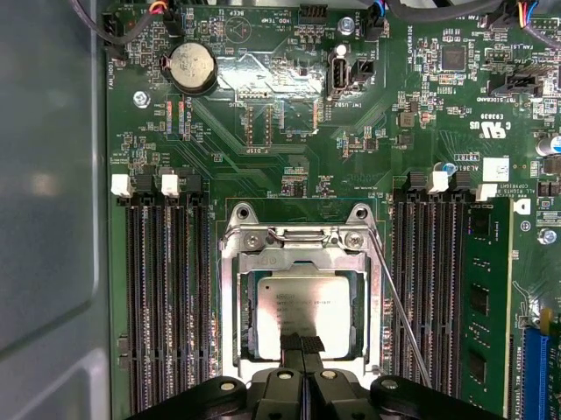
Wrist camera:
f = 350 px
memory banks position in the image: (429, 290)
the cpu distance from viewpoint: 15.7 cm.
